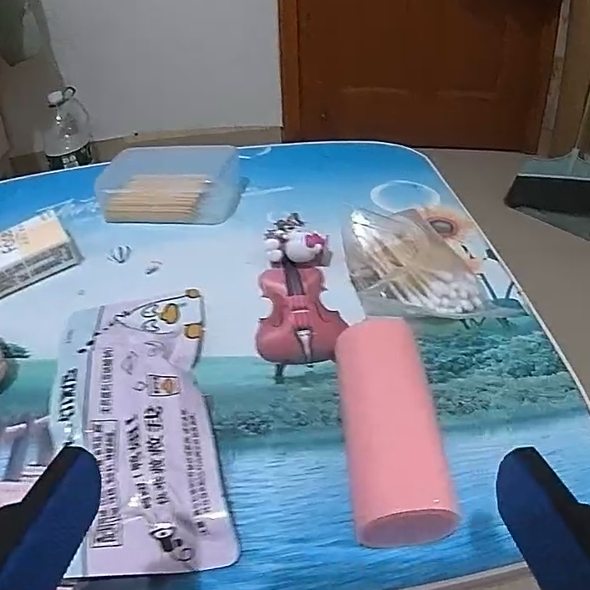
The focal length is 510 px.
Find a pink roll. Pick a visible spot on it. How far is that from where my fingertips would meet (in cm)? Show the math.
Where the fingertips would meet: at (302, 446), depth ≈ 12.9 cm
Pink roll: at (401, 487), depth ≈ 14.9 cm
Ahead = object depth - fingertip depth = 14.9 - 12.9 = 2.0 cm
Right of the fingertips ≈ 3.1 cm
Down from the fingertips ≈ 2.0 cm
Total distance = sqrt(ahead^2 + right^2 + down^2) = sqrt(2.0^2 + 3.1^2 + 2.0^2) = 4.2 cm
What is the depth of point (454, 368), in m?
0.226
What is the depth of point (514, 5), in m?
1.293
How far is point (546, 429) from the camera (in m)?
0.195
